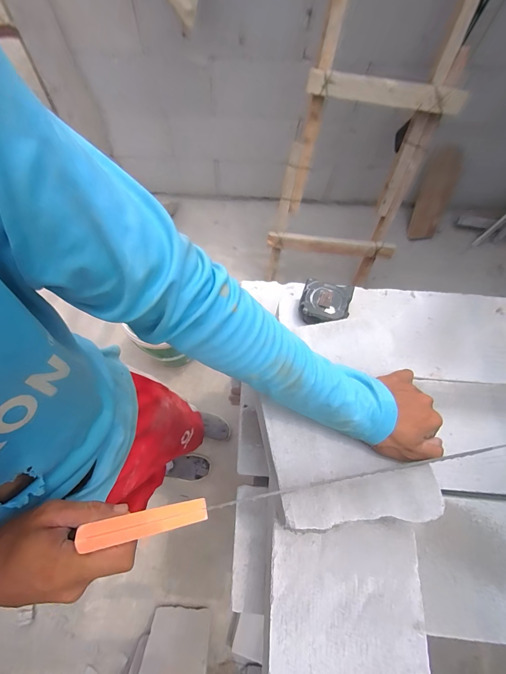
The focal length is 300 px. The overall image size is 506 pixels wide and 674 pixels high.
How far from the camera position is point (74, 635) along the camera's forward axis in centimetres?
90.3

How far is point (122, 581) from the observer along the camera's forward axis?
3.247ft

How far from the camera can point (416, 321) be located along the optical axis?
656mm

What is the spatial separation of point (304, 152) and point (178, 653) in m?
1.690

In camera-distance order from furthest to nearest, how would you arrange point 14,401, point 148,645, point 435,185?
1. point 435,185
2. point 148,645
3. point 14,401

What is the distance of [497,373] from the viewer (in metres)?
0.614

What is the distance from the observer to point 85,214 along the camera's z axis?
0.571 ft

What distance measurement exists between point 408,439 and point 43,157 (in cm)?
41.2

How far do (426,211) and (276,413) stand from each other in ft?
5.212

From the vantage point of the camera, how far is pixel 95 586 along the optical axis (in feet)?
3.225

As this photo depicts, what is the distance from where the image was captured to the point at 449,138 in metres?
1.534

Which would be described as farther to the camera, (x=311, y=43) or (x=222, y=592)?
(x=311, y=43)

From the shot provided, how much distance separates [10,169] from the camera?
14.5cm

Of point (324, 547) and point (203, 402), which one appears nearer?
point (324, 547)

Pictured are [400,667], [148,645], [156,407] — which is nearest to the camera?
[400,667]

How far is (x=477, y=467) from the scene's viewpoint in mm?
527

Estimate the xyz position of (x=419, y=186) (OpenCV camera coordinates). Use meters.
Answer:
(0.768, -0.679, 1.583)

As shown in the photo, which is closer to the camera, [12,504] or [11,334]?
[11,334]

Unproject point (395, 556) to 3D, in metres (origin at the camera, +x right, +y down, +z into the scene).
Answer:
(0.192, 0.303, 0.396)

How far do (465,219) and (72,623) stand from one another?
241.9 cm

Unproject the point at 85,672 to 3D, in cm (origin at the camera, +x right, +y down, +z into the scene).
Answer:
(-57.4, 114.8, 85.4)

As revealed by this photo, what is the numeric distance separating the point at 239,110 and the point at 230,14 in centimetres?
29.0

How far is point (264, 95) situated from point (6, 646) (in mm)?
2228
